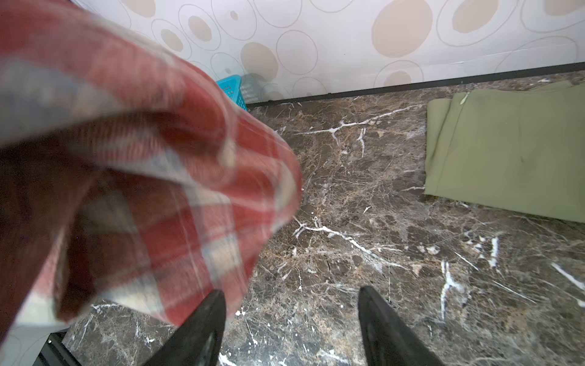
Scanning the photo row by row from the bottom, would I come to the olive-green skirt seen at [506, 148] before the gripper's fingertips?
no
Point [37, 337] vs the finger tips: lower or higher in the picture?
lower
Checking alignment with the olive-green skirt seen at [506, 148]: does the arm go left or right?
right
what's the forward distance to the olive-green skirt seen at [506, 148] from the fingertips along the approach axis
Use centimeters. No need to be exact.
23
